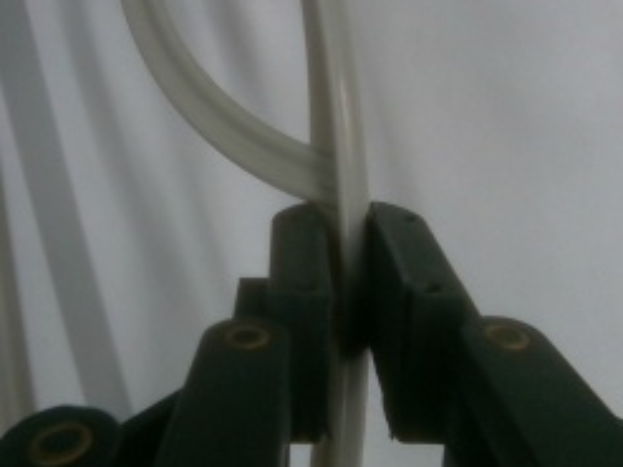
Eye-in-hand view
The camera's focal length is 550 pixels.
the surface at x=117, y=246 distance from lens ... 15.9 cm.
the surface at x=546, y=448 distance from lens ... 5.0 cm.
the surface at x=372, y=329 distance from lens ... 8.8 cm.
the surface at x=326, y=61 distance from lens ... 9.3 cm.
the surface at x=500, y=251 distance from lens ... 19.2 cm.
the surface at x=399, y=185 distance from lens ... 18.2 cm.
